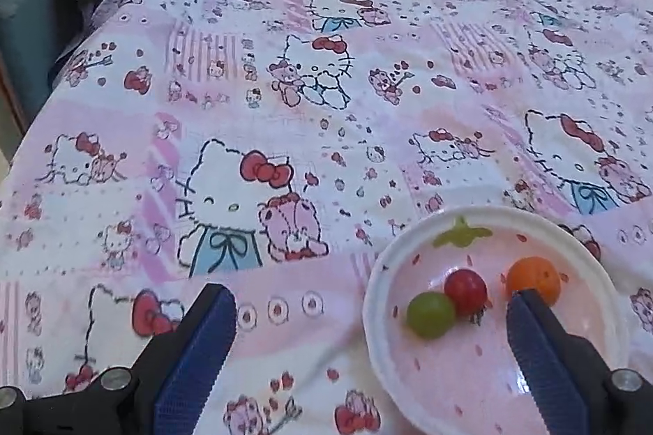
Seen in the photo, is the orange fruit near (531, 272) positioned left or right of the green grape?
Right

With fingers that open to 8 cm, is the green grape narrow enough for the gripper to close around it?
Yes

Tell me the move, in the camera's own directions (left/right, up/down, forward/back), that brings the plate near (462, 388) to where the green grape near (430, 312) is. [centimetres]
Left 2.1 cm, up 5.1 cm and forward 1.4 cm

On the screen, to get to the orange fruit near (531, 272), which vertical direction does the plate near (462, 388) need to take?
Up

